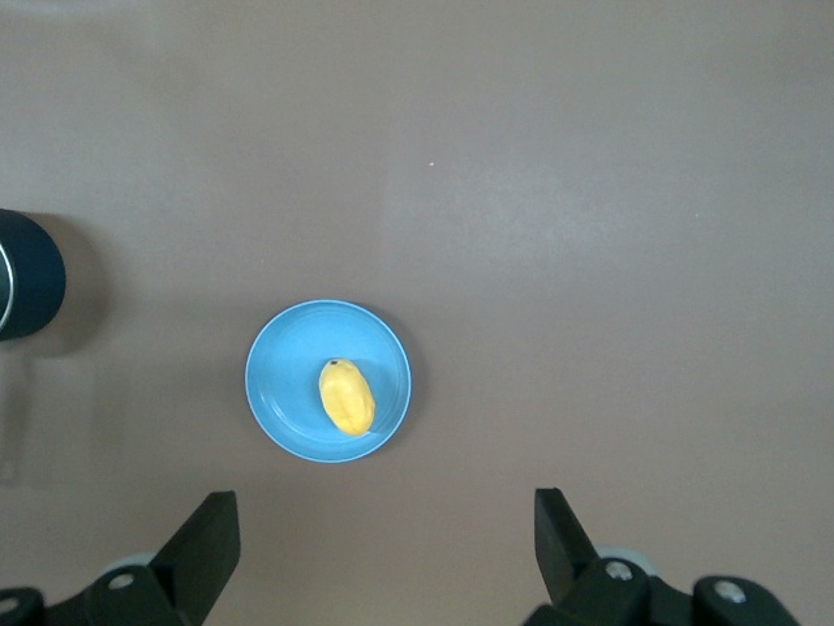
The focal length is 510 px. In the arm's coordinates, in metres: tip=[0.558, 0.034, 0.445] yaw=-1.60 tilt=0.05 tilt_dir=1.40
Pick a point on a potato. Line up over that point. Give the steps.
Potato: pixel (347, 397)
Spot straight below the gripper: (427, 324)
Offset right in the picture ≈ -0.089 m
Offset up in the picture ≈ -0.074 m
Picture right, in the arm's axes = (cos(yaw), sin(yaw)) = (cos(-1.60), sin(-1.60)) = (-0.029, -1.000)
Picture up, in the arm's axes = (-sin(yaw), cos(yaw)) = (1.000, -0.029)
Move = offset right · picture right + offset up · picture up = -0.089 · (-0.029, -1.000) + (-0.074) · (1.000, -0.029) = (-0.071, 0.091) m
Target = tip + move = (0.558, 0.034) + (-0.071, 0.091) = (0.487, 0.125) m
Length of the move = √((-0.071)² + 0.091²) = 0.115 m
Already lined up (within 0.02 m)? 0.115 ≥ 0.02, so no
